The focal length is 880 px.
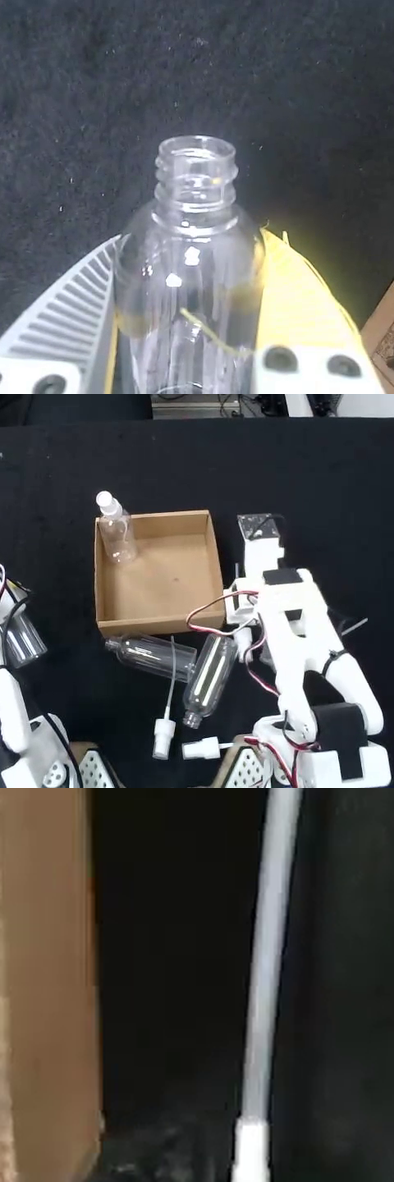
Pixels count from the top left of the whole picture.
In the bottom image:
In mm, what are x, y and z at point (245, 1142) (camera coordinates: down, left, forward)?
(24, -7, 134)

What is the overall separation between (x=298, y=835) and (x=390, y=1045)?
3.6 centimetres

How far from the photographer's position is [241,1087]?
0.476ft

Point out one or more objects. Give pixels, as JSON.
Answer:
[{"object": "box wall", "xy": [28, 874]}]

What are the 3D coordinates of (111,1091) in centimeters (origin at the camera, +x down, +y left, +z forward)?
(1.8, 1.4, 14.9)

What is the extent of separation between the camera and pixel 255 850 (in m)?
0.136

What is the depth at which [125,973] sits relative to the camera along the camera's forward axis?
144 mm

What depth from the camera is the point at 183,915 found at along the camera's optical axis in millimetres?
140

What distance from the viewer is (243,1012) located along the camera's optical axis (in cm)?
14.2

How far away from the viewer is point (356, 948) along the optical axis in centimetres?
13.7

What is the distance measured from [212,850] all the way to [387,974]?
3.3 centimetres

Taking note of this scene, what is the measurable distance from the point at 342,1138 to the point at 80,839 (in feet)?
0.208

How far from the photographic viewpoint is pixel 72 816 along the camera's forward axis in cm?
12.8

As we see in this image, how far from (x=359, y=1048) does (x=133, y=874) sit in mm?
45

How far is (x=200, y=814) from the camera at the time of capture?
0.136 metres
